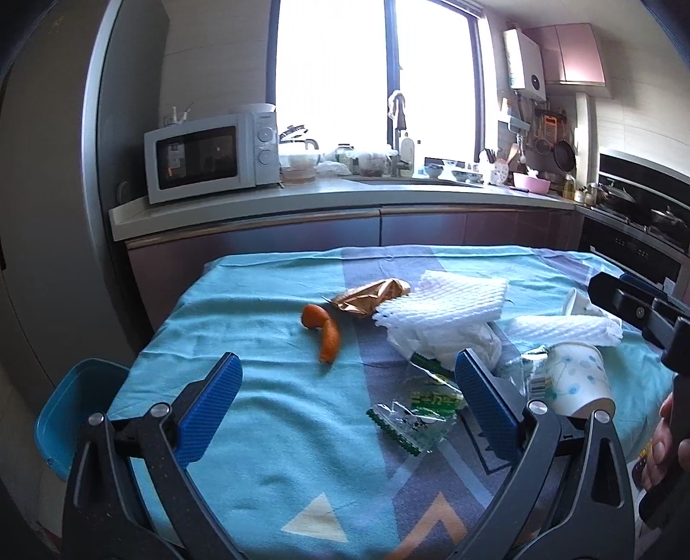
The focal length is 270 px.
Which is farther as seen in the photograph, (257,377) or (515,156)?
(515,156)

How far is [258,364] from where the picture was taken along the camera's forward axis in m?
0.227

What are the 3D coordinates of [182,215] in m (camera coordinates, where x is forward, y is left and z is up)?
(0.550, 0.408, 0.156)

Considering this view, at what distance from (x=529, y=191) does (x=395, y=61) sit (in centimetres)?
108.5

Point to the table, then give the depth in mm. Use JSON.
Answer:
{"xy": [268, 431], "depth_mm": 164}

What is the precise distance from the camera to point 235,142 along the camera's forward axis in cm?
68.2

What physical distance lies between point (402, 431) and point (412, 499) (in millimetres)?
56

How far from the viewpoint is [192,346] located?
9.52 inches

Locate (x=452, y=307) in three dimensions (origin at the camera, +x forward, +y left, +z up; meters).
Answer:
(0.214, -0.090, -0.025)

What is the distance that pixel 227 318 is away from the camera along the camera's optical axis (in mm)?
292

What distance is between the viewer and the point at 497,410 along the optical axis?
7.0 cm

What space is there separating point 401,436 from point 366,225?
2.070 feet

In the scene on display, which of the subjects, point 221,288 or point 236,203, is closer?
point 221,288

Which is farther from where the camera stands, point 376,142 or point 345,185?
point 376,142

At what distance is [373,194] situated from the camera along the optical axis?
0.707 m

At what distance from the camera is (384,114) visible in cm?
126.6

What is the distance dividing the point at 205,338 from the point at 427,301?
235 millimetres

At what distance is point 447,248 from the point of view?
0.487 metres
